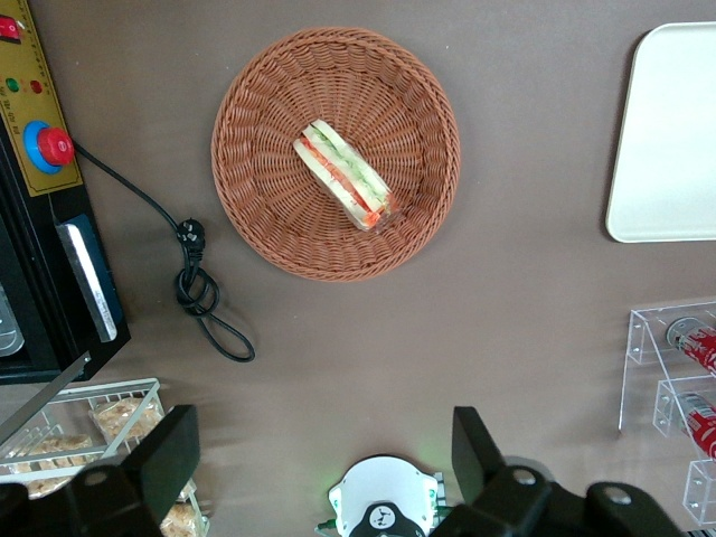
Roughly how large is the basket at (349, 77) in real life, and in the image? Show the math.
Real span ≈ 28.8 cm
Edges: (335, 28), (335, 280)
Apparent span = 280 - 28 = 252 px
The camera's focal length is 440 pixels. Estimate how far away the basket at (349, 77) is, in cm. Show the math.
Depth = focal length × real span / apparent span = 440 × 28.8 / 252 = 50.3 cm
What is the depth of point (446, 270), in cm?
61.7
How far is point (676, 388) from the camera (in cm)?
66.2
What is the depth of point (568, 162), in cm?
56.5
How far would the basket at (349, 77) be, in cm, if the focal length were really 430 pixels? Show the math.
Depth = focal length × real span / apparent span = 430 × 28.8 / 252 = 49.1 cm
